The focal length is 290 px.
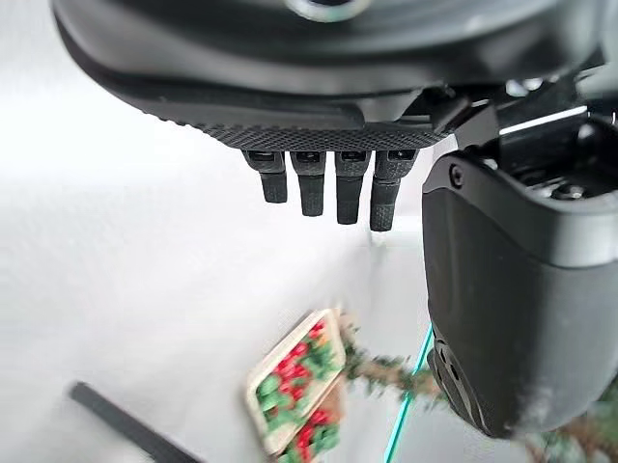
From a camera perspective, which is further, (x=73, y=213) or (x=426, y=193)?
(x=73, y=213)

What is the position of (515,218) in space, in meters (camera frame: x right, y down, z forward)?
(0.041, -0.005, 0.063)

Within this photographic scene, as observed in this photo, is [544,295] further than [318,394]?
No

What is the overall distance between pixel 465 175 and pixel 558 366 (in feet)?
0.170

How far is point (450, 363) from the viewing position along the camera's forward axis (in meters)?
0.106

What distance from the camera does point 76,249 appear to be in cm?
54.1

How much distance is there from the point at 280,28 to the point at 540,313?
0.077m

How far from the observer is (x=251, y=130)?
83 millimetres

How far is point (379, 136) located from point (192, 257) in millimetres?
745

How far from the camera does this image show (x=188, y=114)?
2.62 inches

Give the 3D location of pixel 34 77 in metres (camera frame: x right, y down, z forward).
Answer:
(-0.468, -0.266, 0.468)

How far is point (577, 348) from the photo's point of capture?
6.9cm

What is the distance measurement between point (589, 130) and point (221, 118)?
8.0cm

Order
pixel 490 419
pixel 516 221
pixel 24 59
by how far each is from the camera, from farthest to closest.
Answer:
pixel 24 59 > pixel 490 419 > pixel 516 221

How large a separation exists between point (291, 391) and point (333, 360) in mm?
240

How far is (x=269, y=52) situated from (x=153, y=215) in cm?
70.4

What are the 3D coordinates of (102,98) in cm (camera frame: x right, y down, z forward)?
(-41.7, -27.0, 55.6)

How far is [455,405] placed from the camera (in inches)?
4.46

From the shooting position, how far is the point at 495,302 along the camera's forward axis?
75 mm

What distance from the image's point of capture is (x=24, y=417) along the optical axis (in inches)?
19.28

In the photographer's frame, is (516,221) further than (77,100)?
No

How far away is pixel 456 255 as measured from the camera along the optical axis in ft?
0.277

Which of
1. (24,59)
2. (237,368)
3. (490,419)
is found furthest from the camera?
(237,368)
